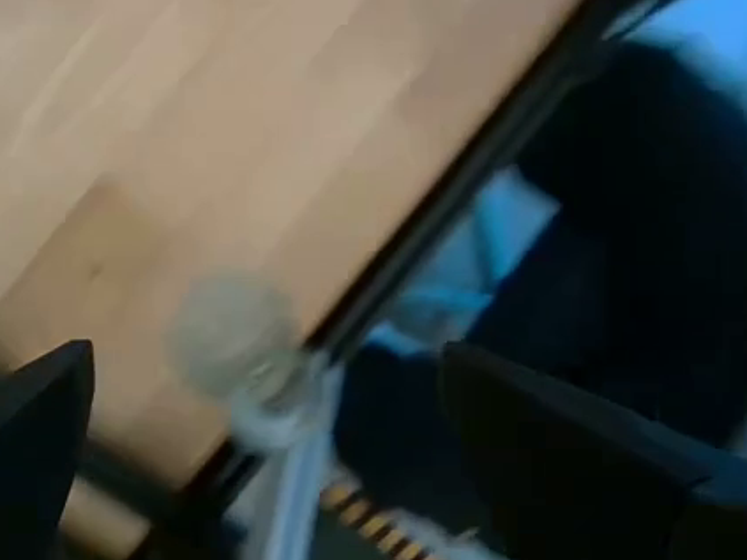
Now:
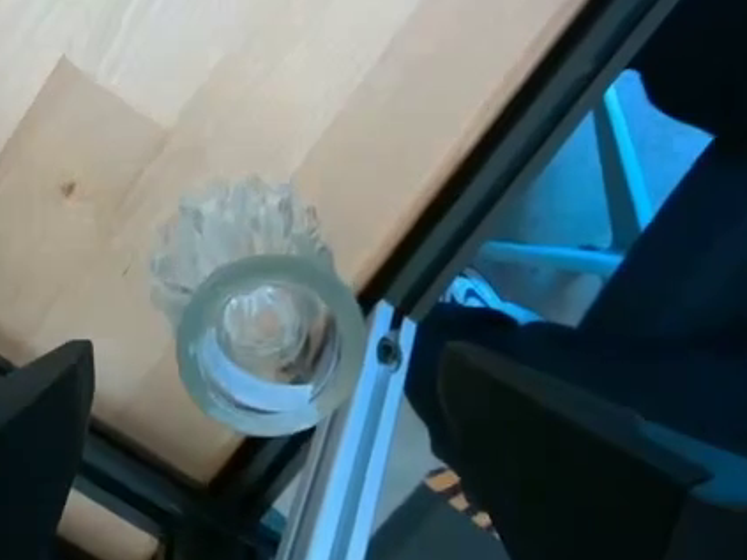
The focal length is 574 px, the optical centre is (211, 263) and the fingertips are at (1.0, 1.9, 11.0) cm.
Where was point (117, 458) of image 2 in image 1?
[115, 469]
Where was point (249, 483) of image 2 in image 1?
[213, 490]
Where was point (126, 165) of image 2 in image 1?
[141, 254]
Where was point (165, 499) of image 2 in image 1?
[149, 502]
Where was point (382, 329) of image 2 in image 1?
[320, 369]
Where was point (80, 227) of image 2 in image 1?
[103, 297]
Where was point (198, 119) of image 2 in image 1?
[197, 223]
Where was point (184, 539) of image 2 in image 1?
[161, 536]
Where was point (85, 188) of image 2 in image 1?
[109, 269]
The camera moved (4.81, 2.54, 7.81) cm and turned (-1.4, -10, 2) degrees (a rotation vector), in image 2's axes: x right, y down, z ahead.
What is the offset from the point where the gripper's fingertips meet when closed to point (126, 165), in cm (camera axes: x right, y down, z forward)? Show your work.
In image 1: (141, 254)
Lens distortion: small
Corrected for the turn = (141, 254) rotated by (1.4, 10, -2) degrees = (241, 241)
Shift in x = 241 − 126 = 115 px
Pixels from centre = 241 − 211 = 30 px
Depth = (focal length × move right − pixels from centre × move ahead) / shift = (574 × 4.81 − 30 × 7.81) / 115 = (2760.94 − 234.3) / 115 = 2526.64 / 115 = 22.0 cm
Right of the camera = (x − centre x) × depth / focal length = (126 − 211) × 22.0 / 574 = -3.3 cm
Down from the camera = (y − centre y) × depth / focal length = (165 − 263) × 22.0 / 574 = -3.8 cm
From the fingertips = (right, down, depth) − fingertips = (-3.3, -3.8, 22.0) − (1.0, 1.9, 11.0) = (-4.3, -5.7, 11.0) cm
Is that point where the fingertips would close? no
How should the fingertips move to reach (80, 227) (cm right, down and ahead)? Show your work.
In image 1: (103, 297)
Lens distortion: small
Corrected for the turn = (103, 297) rotated by (1.4, 10, -2) degrees = (205, 284)
Shift in x = 205 − 80 = 125 px
Pixels from centre = 205 − 211 = -6 px
Depth = (focal length × move right − pixels from centre × move ahead) / shift = (574 × 4.81 − (-6) × 7.81) / 125 = (2760.94 − (-46.86)) / 125 = 2807.8 / 125 = 22.5 cm
Right of the camera = (x − centre x) × depth / focal length = (80 − 211) × 22.5 / 574 = -5.1 cm
Down from the camera = (y − centre y) × depth / focal length = (227 − 263) × 22.5 / 574 = -1.4 cm
From the fingertips = (right, down, depth) − fingertips = (-5.1, -1.4, 22.5) − (1.0, 1.9, 11.0) = (-6.1, -3.3, 11.5) cm
Is that point where the fingertips would close? no
